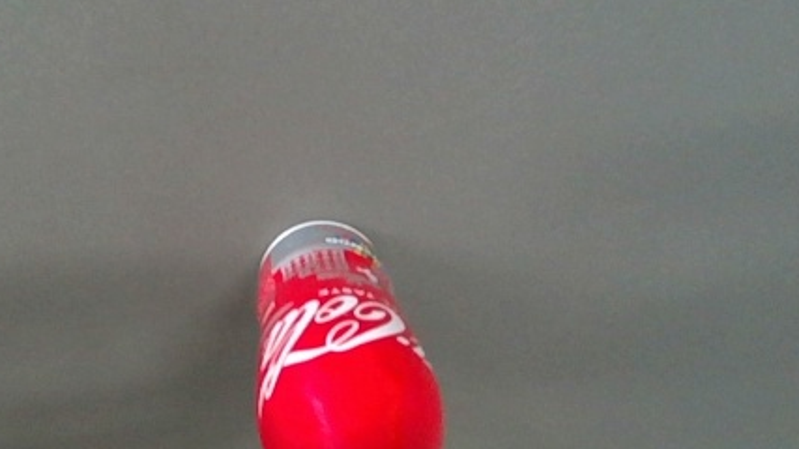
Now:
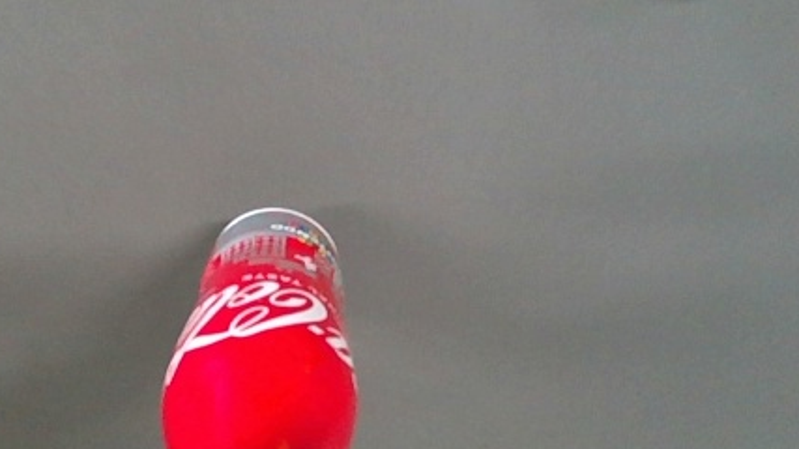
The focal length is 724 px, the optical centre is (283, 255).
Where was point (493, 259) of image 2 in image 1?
[535, 260]
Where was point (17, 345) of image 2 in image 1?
[6, 378]
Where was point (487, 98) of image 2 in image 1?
[519, 76]
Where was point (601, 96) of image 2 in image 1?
[653, 66]
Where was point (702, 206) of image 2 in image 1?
[780, 188]
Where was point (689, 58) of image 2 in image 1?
[757, 16]
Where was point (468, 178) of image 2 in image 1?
[502, 170]
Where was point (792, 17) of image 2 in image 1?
out of view
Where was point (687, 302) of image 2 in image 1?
[767, 300]
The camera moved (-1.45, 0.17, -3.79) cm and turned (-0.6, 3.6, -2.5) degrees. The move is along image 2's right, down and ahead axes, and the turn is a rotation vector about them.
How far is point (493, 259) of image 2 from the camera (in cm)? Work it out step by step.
In image 1: (535, 260)
Lens distortion: small
Corrected for the turn = (535, 260) rotated by (0.6, -3.6, 2.5) degrees = (485, 262)
Parallax in x = 485 - 493 = -8 px, too small to triangulate
Estimated depth ≈ 34.8 cm
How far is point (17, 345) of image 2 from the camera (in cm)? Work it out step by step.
In image 1: (6, 378)
Lens distortion: small
Corrected for the turn = (6, 378) rotated by (0.6, -3.6, 2.5) degrees = (-52, 360)
Parallax in x = -52 - 17 = -69 px
Pixels from centre = -52 - 283 = -335 px
Depth = (focal length · move right - pixels from centre · move ahead) / parallax = (724 · (-1.45) - (-335) · (-3.79)) / (-69) = (-1049.8 - 1269.65) / (-69) = -2319.45 / (-69) = 33.6 cm
